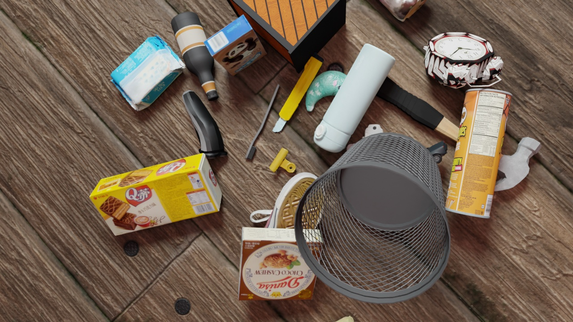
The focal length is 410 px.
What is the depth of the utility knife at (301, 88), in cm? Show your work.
Edge pixels: (318, 55), (276, 132)
Actual size across the line of sight ≈ 17.6 cm
Apparent size = sqrt((318 - 276)^2 + (132 - 55)^2) = 88 px
Distance = focal length * actual size / apparent size = 410 * 17.6 / 88 = 82.0 cm
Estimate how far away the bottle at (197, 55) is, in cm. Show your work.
Edge pixels: (182, 13), (213, 100)
Actual size across the line of sight ≈ 19.1 cm
Apparent size = sqrt((213 - 182)^2 + (100 - 13)^2) = 92 px
Distance = focal length * actual size / apparent size = 410 * 19.1 / 92 = 85.1 cm
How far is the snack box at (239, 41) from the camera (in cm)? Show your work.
Edge pixels: (214, 59), (255, 32)
Actual size across the line of sight ≈ 9.4 cm
Apparent size = sqrt((255 - 214)^2 + (59 - 32)^2) = 49 px
Distance = focal length * actual size / apparent size = 410 * 9.4 / 49 = 78.7 cm
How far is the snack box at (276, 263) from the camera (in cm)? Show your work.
Edge pixels: (239, 277), (315, 277)
Actual size across the line of sight ≈ 14.2 cm
Apparent size = 315 - 239 = 76 px
Distance = focal length * actual size / apparent size = 410 * 14.2 / 76 = 76.6 cm
